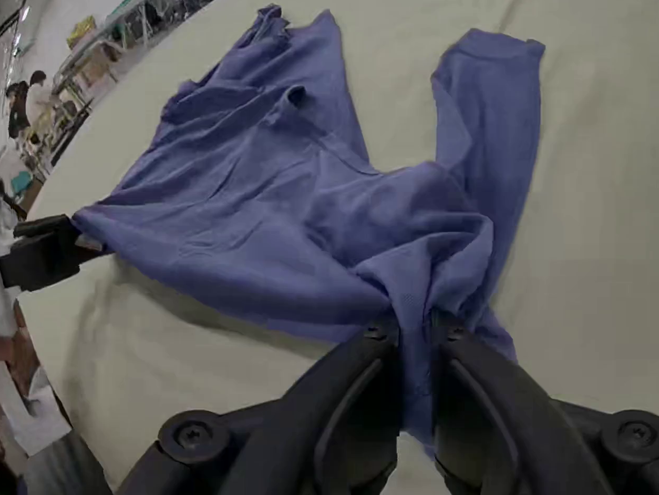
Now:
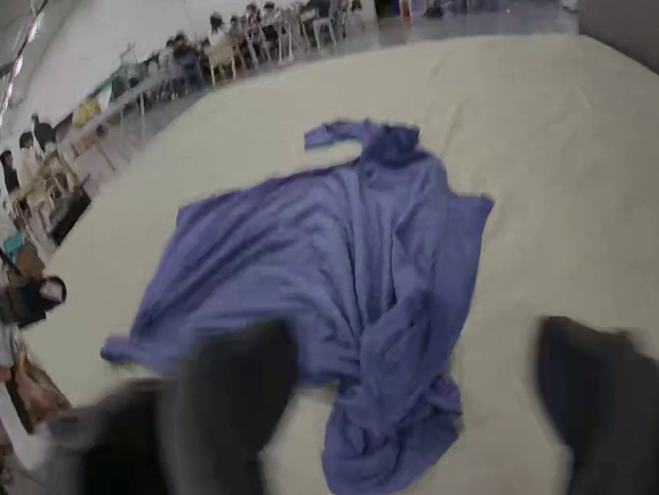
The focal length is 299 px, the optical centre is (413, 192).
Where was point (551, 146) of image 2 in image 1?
[642, 42]
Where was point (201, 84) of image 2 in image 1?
[216, 1]
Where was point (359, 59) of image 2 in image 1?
out of view
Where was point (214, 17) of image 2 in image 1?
out of view
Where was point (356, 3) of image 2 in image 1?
out of view
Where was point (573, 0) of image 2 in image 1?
out of view
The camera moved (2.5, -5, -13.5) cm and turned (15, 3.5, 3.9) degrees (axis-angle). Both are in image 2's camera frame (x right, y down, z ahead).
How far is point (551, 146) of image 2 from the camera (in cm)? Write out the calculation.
In image 1: (642, 42)
Lens distortion: too large to triangulate
Depth ≈ 46.5 cm
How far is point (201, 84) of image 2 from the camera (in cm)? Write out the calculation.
In image 1: (216, 1)
Lens distortion: too large to triangulate
Depth ≈ 487.7 cm
